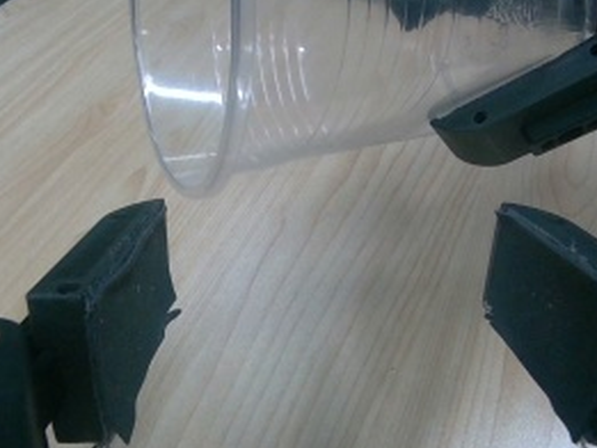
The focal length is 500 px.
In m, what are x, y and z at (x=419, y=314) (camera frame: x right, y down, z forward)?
(0.053, 0.040, 0.221)

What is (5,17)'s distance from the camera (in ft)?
1.370

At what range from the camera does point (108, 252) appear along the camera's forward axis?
3.16 inches

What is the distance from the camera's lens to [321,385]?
0.205 metres

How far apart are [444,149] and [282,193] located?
9.6 cm

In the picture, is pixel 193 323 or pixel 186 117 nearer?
pixel 186 117

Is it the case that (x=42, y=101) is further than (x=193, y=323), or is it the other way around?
(x=42, y=101)

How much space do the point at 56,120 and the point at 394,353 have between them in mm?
263

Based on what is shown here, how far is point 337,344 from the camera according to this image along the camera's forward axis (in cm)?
21.5

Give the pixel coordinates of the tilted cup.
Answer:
(280, 58)

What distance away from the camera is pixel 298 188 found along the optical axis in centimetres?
27.3

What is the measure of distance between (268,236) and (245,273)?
0.078 ft

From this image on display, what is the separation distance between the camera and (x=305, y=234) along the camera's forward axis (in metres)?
0.252

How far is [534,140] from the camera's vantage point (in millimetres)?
118

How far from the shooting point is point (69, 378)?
0.070 m

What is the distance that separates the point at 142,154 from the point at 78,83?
100 millimetres

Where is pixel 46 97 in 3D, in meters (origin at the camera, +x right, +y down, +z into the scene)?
(-0.177, -0.089, 0.342)
